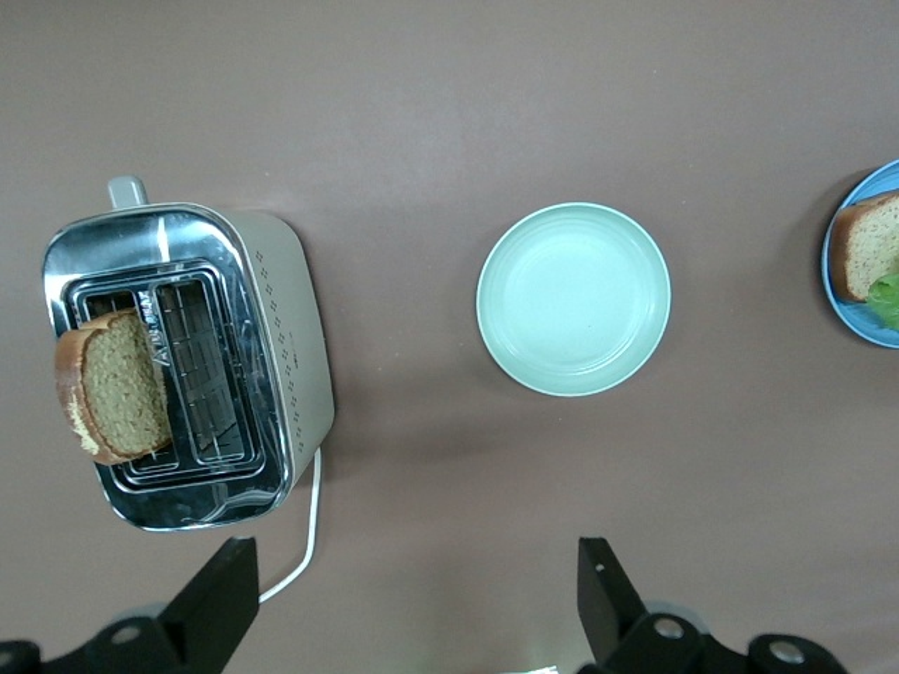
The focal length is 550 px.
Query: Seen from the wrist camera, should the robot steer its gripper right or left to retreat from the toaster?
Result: right
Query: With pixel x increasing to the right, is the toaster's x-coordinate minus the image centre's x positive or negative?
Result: negative
